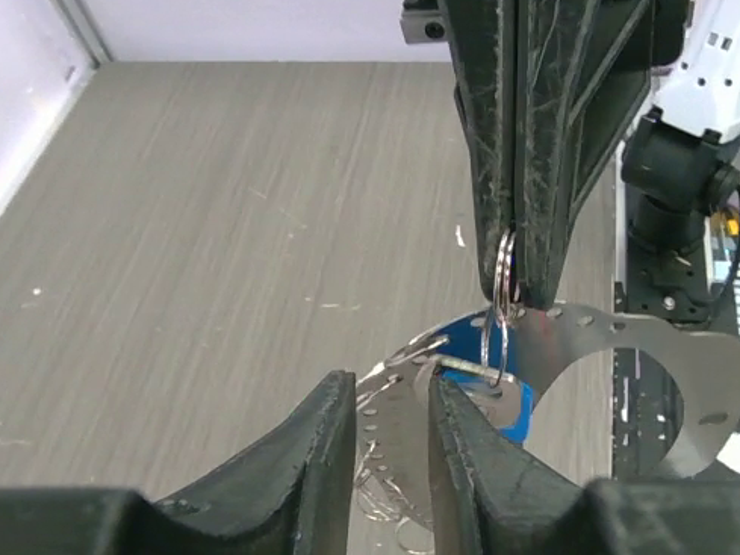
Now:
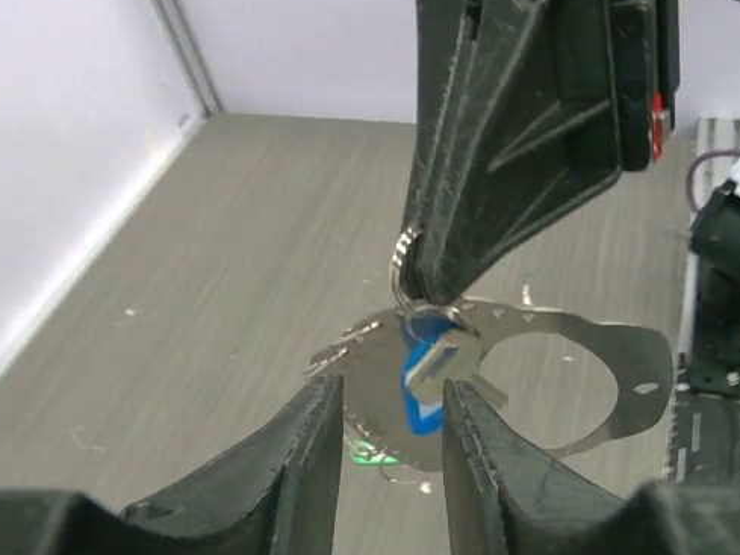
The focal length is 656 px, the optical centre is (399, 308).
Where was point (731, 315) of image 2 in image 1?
[663, 240]
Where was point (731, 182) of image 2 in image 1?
[657, 109]
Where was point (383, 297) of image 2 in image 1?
[311, 250]
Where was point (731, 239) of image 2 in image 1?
[661, 167]
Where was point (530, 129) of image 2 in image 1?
moved
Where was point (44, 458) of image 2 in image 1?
out of view
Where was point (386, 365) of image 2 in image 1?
moved
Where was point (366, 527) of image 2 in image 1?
hidden
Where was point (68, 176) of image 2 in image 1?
out of view
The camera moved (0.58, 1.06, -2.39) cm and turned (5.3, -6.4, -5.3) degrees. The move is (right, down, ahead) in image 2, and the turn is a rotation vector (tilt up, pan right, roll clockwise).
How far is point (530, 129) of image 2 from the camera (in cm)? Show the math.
Match in image 1: it moved, so can't triangulate
Depth ≈ 18.1 cm
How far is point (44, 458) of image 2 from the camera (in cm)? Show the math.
Match in image 1: out of view, so can't triangulate
Depth ≈ 65.1 cm
